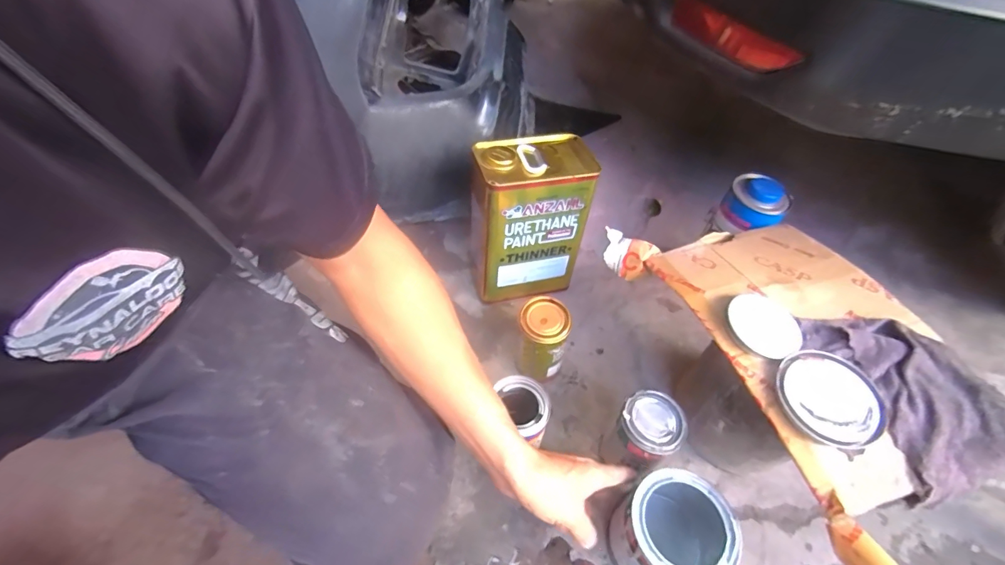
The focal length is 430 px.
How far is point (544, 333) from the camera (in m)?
0.60
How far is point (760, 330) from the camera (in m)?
0.46
